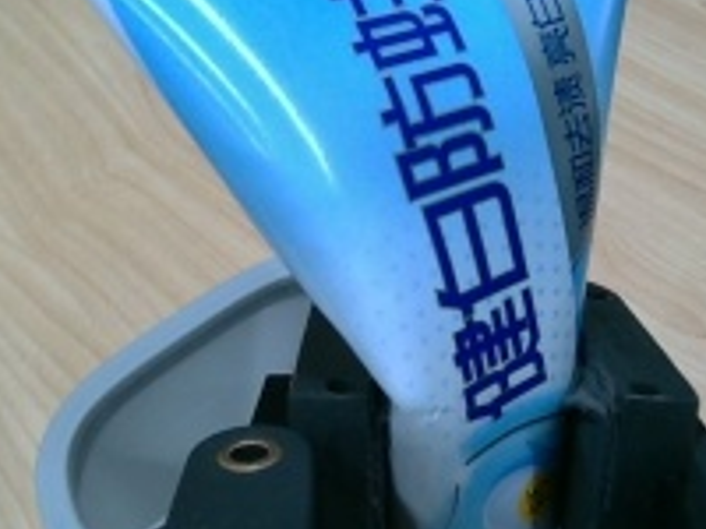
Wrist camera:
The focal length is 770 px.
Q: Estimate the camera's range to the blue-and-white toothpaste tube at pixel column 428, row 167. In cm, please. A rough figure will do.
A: From the viewpoint of this photo, the blue-and-white toothpaste tube at pixel column 428, row 167 is 8 cm away.
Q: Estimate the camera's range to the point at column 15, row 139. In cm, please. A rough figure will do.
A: The point at column 15, row 139 appears at a camera distance of 36 cm.
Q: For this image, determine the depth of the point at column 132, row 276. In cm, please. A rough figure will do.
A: Relative to the camera, the point at column 132, row 276 sits at a depth of 30 cm.
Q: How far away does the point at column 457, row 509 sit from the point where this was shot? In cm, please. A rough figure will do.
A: In this image, the depth of the point at column 457, row 509 is roughly 8 cm.
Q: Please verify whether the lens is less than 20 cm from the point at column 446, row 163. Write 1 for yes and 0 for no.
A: 1
